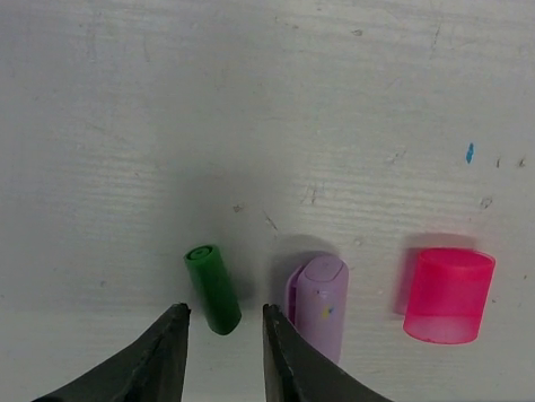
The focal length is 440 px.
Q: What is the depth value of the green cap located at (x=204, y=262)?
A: about 0.15 metres
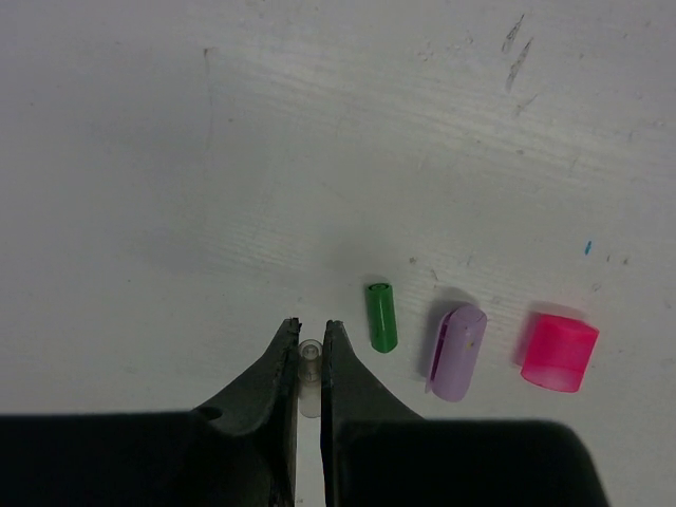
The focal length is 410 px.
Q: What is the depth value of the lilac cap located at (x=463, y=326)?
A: about 0.17 metres
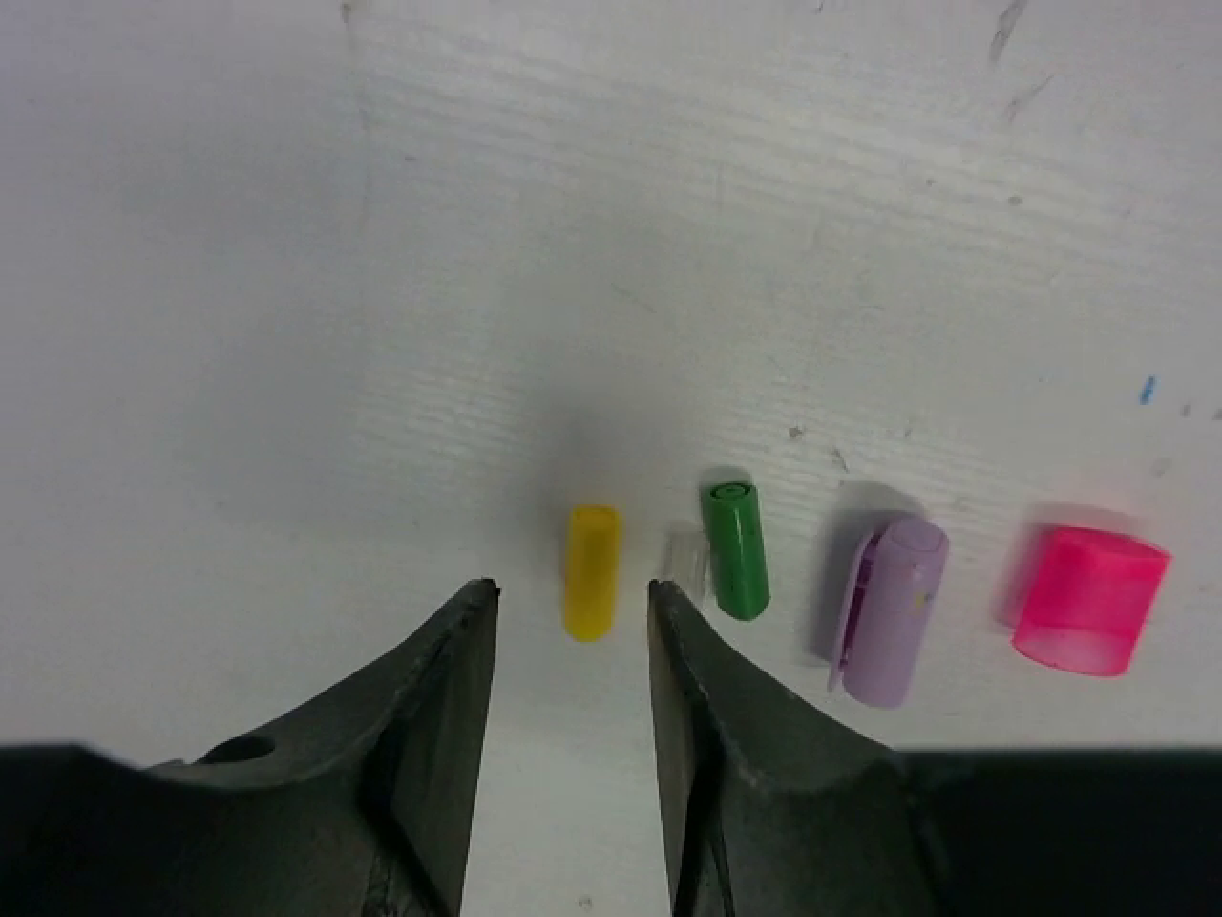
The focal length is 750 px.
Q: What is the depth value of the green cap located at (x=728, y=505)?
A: about 0.16 metres
